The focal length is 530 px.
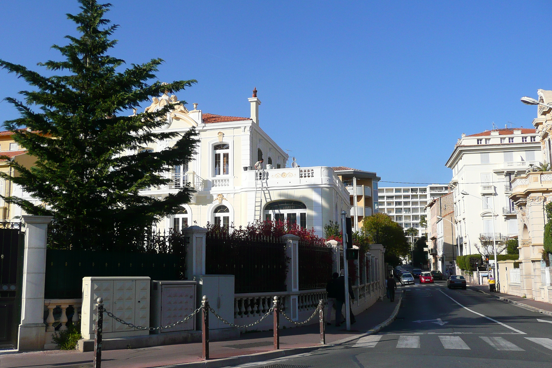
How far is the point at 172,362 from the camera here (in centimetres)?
933

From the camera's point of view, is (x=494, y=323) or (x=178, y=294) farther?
(x=494, y=323)

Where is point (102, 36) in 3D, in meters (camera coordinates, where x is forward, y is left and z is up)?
(14.19, 4.63, 3.92)

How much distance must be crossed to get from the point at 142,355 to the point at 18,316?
268cm

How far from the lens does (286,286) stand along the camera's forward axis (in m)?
16.4

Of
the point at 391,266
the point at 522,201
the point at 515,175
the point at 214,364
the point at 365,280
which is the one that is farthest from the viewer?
the point at 391,266

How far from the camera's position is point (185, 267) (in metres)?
13.3

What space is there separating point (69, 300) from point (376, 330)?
920 cm

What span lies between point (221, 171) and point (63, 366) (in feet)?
77.8

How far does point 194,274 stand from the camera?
42.6 ft

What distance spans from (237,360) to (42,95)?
8.15 metres

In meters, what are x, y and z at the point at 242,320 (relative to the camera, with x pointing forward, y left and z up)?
(14.39, 0.90, -3.72)

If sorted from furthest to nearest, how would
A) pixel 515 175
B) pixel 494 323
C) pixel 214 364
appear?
pixel 515 175
pixel 494 323
pixel 214 364

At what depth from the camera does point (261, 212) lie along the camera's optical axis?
30.1 metres

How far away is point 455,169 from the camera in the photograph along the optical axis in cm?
7854

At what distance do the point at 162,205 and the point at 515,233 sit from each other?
2459 inches

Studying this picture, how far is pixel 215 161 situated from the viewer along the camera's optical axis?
32405 mm

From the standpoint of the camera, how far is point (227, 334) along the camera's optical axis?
13.2 metres

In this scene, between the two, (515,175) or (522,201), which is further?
(515,175)

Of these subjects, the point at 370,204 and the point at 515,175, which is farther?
the point at 370,204

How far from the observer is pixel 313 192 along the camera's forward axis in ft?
98.8

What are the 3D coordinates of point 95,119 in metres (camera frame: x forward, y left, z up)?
(13.14, 4.48, 1.59)

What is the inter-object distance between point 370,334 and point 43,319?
891cm
